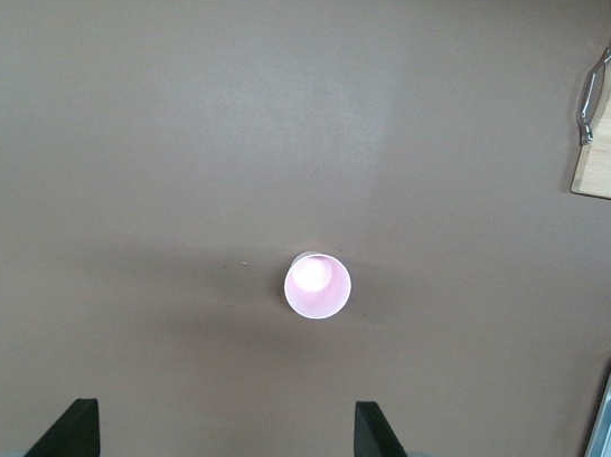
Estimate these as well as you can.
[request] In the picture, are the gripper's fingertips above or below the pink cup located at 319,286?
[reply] below
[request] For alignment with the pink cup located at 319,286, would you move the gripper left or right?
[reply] right
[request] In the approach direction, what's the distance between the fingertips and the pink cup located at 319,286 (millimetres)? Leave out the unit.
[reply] 419
